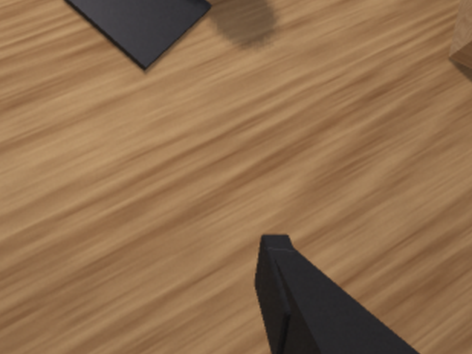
From the lens, the tile at <138, 3> is about 11.5in away.
Comparing how far the spot at pixel <307, 35> and the spot at pixel <90, 235> are from the camera, the nearer is the spot at pixel <90, 235>.
The camera's distance to the spot at pixel <370, 272> comes out to 11.5in.
